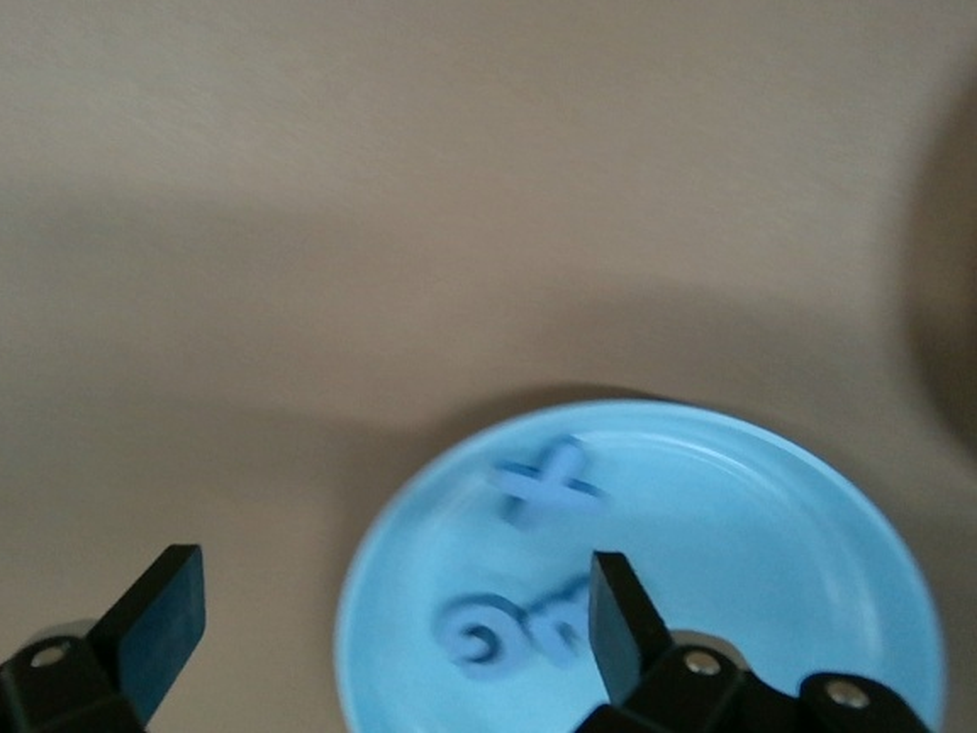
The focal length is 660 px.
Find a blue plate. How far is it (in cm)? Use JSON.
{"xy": [757, 550], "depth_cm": 22.7}
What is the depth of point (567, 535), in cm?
23.6
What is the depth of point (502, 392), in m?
0.23
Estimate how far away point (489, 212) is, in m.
0.23
